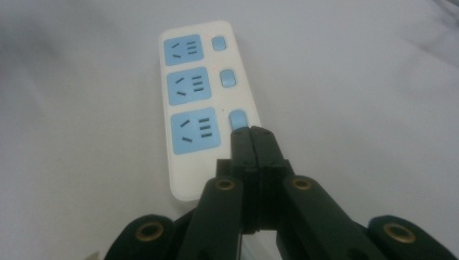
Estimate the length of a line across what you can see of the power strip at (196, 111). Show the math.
Physical size ≈ 6.9 cm
Opposite edges: (165, 114), (254, 106)
Apparent size = √((254 − 165)² + (114 − 106)²) = 89 px
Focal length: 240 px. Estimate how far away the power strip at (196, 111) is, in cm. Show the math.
Distance from the camera = focal length × physical size ÷ apparent size = 240 × 6.9 ÷ 89 = 18.6 cm
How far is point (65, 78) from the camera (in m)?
0.243
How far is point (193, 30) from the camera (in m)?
0.223
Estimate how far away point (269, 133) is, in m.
0.118
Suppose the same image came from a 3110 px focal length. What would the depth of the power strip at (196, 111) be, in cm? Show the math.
Distance from the camera = focal length × physical size ÷ apparent size = 3110 × 6.9 ÷ 89 = 241.1 cm
